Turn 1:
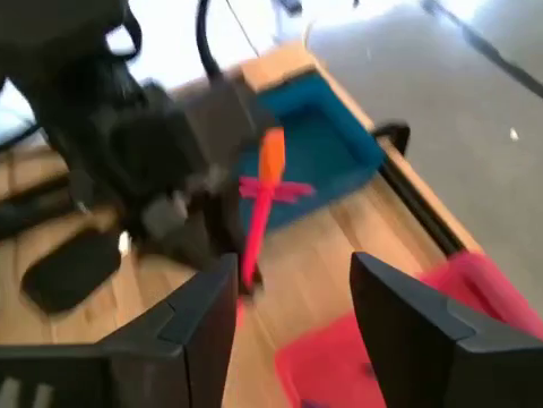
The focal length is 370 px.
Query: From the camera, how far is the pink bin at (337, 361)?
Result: The camera is 16.4 in from the pink bin at (337, 361).
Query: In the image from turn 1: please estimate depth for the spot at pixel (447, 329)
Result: 2.5 in from the camera.
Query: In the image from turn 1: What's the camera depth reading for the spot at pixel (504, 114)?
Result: The camera is 68.9 in from the spot at pixel (504, 114).
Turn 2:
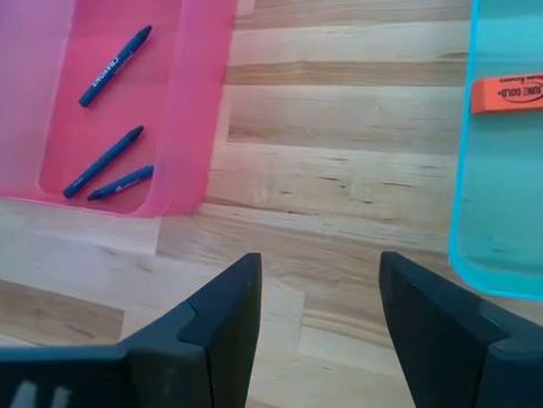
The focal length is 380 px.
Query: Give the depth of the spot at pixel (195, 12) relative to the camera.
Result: It's roughly 9.3 in from the lens.
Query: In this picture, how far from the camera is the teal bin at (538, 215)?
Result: I'd say 8.0 in.
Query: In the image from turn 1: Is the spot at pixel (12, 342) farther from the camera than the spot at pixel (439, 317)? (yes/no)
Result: yes
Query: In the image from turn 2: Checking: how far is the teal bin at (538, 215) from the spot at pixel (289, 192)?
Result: Straight line: 5.9 in.
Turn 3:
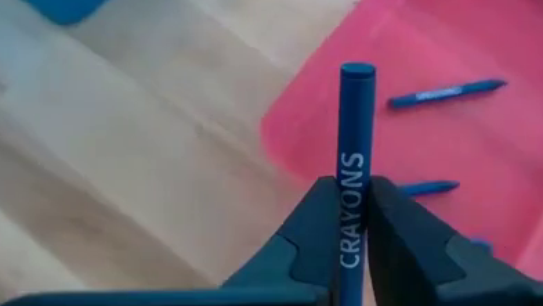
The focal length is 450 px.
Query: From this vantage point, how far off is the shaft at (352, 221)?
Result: 4.0 in from the camera.
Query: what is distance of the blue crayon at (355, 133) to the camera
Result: The blue crayon at (355, 133) sits about 3.7 in away.
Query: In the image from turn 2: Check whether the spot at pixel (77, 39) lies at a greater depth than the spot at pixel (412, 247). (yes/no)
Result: yes
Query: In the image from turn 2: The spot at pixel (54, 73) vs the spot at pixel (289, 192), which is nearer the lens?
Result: The spot at pixel (289, 192) is in front.
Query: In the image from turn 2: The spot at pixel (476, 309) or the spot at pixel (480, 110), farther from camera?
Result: The more distant is the spot at pixel (480, 110).
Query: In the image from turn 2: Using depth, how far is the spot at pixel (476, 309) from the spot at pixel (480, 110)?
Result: ~7.2 in
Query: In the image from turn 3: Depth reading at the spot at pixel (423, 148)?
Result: That's 11.7 in.
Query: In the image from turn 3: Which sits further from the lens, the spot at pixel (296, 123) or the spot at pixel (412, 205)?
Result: I'd go with the spot at pixel (296, 123).
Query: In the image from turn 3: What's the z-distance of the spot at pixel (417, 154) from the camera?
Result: Around 11.6 in.
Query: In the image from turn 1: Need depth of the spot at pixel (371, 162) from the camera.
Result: 20.0 in from the camera.
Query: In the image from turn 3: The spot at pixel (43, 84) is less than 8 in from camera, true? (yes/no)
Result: no
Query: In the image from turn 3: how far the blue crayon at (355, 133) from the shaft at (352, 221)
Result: That's roughly 0.8 in.
